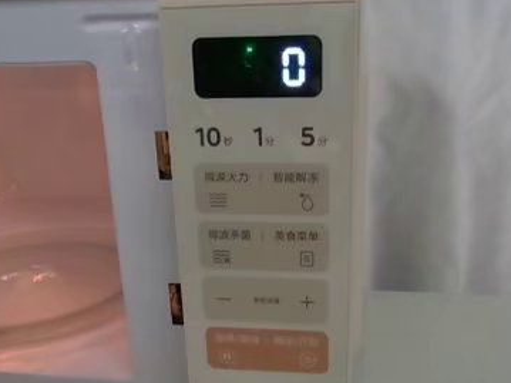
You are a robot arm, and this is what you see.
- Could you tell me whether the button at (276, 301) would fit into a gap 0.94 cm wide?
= No.
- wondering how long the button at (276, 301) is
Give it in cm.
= 5.8
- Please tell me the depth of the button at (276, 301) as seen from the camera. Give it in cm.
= 25.9
